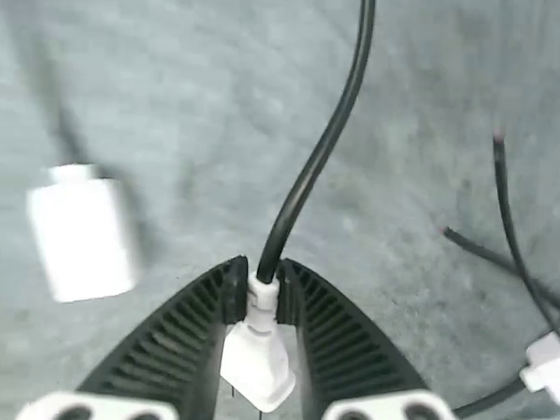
Query: Can you tell me whether point (382, 324) or point (396, 110) is closer to the camera?
[A] point (396, 110)
[B] point (382, 324)
Result: A
Query: Can you tell me whether point (549, 268) or point (268, 2) is closer to the camera?
[A] point (549, 268)
[B] point (268, 2)
Result: B
Query: Can you tell me whether the strip @ (82, 242) or point (301, 3) is closer to the camera?
[A] point (301, 3)
[B] the strip @ (82, 242)
Result: A
Query: How far back from the lens is point (400, 156)?
[A] 181 millimeters
[B] 96 millimeters
Result: A
Query: Tell me the distance from the viewpoint to point (78, 191).
[A] 301 millimeters
[B] 116 millimeters
[C] 72 millimeters
[D] 187 millimeters
Result: D
